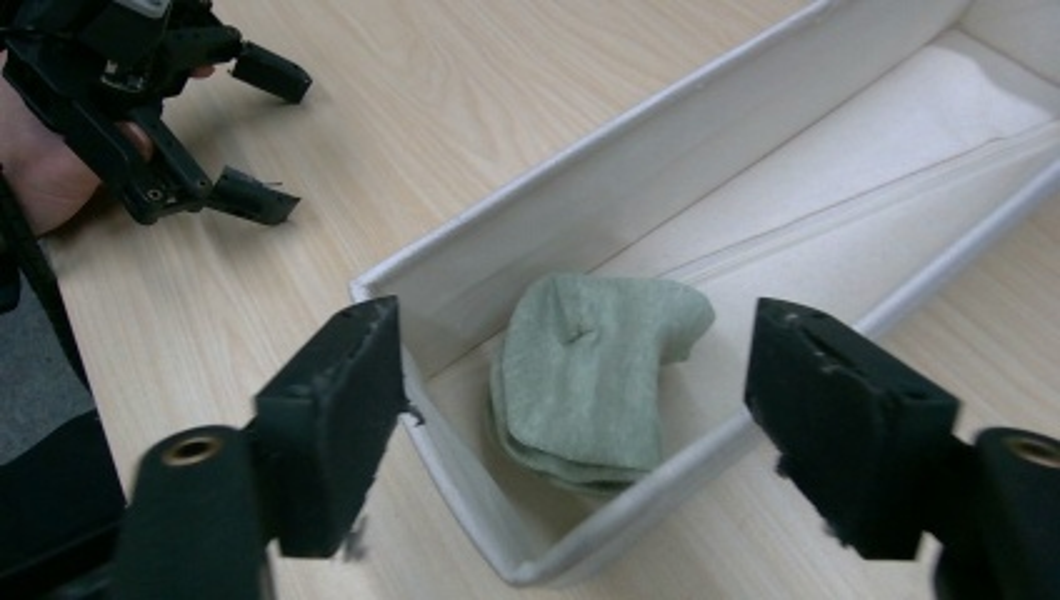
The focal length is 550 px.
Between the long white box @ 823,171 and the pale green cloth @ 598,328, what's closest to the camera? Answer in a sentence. Comparing the long white box @ 823,171 and the pale green cloth @ 598,328, the smaller distance from the camera belongs to the pale green cloth.
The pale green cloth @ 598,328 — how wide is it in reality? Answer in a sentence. A gripper closing on the pale green cloth @ 598,328 needs an opening of about 60 mm.
